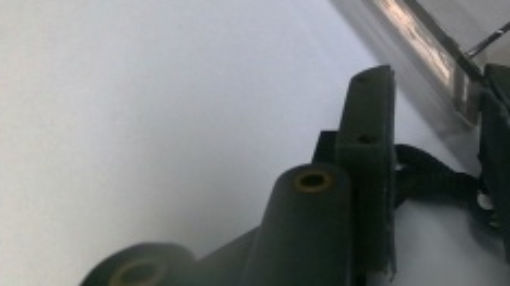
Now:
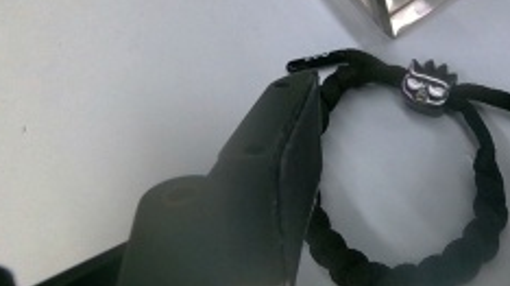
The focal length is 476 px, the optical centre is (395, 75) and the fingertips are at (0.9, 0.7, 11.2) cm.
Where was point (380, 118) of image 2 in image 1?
[446, 243]
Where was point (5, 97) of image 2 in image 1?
out of view
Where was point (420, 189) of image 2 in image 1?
out of view
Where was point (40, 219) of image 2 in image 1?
out of view
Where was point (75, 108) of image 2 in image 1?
[57, 210]
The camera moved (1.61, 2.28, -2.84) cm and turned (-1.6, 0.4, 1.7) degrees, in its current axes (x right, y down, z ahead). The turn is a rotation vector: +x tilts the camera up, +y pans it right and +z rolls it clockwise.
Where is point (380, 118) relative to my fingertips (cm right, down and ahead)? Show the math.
Match in image 1: (446, 243)
Lens distortion: small
With the camera's turn undone = (446, 243) rotated by (1.6, -0.4, -1.7) degrees = (447, 227)
Shift in y = 227 - 118 = 109 px
Pixels from centre = 227 - 75 = 152 px
Depth = (focal length * move down - pixels from centre * move ahead) / shift = (476 * 2.28 - 152 * (-2.84)) / 109 = (1085.28 - (-431.68)) / 109 = 1516.96 / 109 = 13.9 cm
Right of the camera = (x - centre x) * depth / focal length = (380 - 395) * 13.9 / 476 = -0.4 cm
Down from the camera = (y - centre y) * depth / focal length = (118 - 75) * 13.9 / 476 = 1.3 cm
Offset = (right, down, depth) - fingertips = (-0.4, 1.3, 13.9) - (0.9, 0.7, 11.2) = (-1.3, 0.6, 2.7) cm
Is that point where the fingertips would close? no
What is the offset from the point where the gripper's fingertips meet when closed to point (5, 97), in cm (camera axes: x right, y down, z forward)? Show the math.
Match in image 1: out of view, so can't triangulate
Depth ≈ 15.0 cm
Right of the camera ≈ -12.5 cm
Down from the camera ≈ 0.7 cm
Offset = (right, down, depth) - fingertips = (-12.5, 0.7, 15.0) - (0.9, 0.7, 11.2) = (-13.4, 0.0, 3.8) cm
Is that point where the fingertips would close? no
